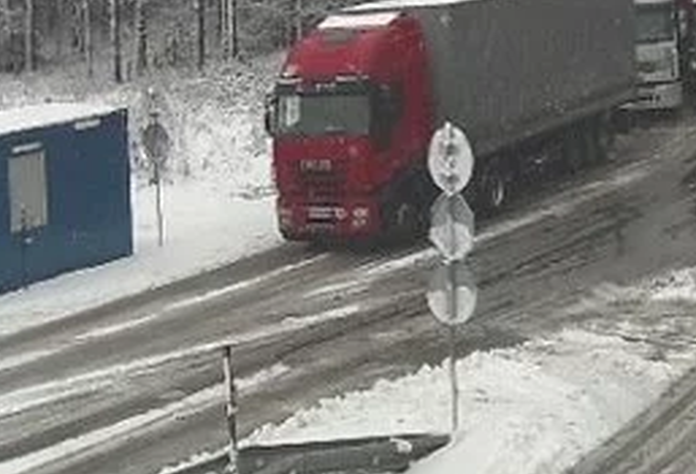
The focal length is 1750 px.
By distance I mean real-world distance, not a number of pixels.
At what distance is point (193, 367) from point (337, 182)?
7.29 meters

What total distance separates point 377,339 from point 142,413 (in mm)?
3488

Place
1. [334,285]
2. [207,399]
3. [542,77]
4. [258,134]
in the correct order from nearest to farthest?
[207,399] < [334,285] < [542,77] < [258,134]

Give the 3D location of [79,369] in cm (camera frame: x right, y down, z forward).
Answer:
(-293, 146, 1943)

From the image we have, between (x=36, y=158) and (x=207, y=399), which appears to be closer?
(x=207, y=399)

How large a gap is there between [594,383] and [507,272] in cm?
664

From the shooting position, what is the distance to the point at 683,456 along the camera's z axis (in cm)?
1438

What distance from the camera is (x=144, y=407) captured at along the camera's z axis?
1744 cm

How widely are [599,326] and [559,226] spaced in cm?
765

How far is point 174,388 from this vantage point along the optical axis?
18.2 metres

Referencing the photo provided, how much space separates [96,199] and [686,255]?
868cm

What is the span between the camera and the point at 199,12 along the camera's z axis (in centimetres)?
5300

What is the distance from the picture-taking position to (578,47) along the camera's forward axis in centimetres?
3346

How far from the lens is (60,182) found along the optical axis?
2534 centimetres

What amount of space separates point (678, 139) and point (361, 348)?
2025cm

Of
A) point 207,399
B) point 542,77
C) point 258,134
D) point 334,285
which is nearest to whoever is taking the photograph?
point 207,399

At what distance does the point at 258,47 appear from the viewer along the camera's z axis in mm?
59207

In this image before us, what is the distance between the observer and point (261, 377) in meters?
18.3

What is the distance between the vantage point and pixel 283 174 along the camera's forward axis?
2660cm

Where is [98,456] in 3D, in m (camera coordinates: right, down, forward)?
(-2.20, 1.95, 15.65)

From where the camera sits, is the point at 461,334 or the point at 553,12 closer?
the point at 461,334

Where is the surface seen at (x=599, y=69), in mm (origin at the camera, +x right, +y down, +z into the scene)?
(5033, -3360, 34903)
